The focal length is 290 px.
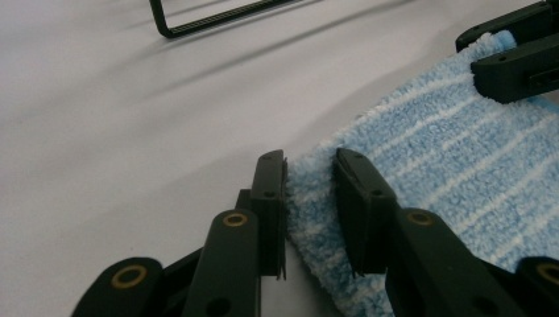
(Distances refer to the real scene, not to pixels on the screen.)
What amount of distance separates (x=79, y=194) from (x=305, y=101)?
98mm

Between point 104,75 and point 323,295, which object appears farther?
point 104,75

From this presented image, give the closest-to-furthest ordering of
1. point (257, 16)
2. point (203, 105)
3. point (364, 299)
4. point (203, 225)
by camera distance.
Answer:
point (364, 299)
point (203, 225)
point (203, 105)
point (257, 16)

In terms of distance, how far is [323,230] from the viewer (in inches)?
3.55

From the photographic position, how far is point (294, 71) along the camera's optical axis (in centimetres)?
14.1

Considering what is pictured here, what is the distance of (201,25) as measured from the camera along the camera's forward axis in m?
0.139

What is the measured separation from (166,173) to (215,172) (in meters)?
0.018

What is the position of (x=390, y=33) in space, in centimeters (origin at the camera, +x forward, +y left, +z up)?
(16.8, -6.5, 7.4)

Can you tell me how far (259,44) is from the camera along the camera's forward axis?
14.4cm

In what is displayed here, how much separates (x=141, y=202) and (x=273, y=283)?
0.055 m

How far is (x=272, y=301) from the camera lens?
0.098 m

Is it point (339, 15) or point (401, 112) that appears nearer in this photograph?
point (401, 112)

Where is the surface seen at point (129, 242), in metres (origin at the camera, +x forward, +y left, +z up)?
(0.097, 0.051, -0.028)

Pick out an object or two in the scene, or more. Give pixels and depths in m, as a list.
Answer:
- cloth [450,159]: 0.108 m

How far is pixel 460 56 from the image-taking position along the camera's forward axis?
0.138m

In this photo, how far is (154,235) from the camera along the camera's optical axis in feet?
0.325

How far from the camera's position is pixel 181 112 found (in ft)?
0.394

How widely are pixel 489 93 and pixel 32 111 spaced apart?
189mm
